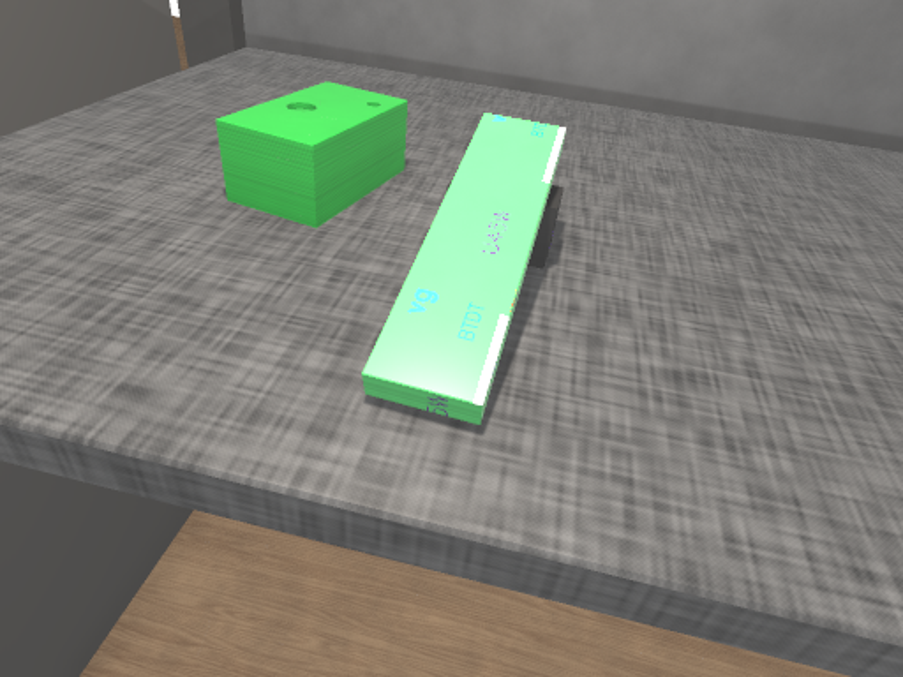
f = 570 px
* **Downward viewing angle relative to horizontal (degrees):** 37°
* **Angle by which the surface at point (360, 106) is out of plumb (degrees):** 89°
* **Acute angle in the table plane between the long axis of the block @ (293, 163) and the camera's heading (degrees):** 19°
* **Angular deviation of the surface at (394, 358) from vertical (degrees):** 74°
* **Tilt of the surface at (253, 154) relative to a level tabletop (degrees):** 90°
